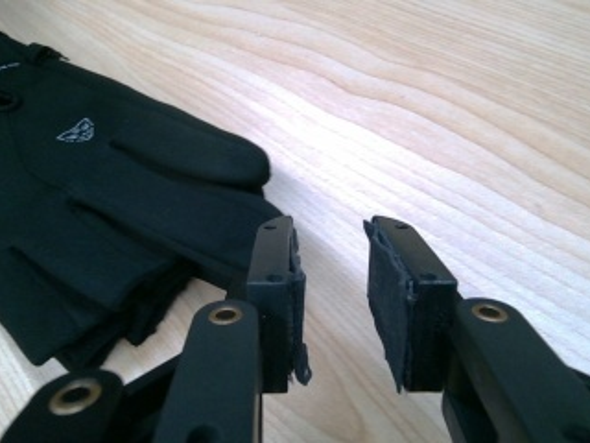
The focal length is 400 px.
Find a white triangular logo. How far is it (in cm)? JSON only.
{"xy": [80, 133], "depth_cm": 17.7}
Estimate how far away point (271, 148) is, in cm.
18.2
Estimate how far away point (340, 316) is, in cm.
14.2
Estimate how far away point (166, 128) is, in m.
0.168
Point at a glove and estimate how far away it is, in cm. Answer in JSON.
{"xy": [85, 198], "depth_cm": 15.8}
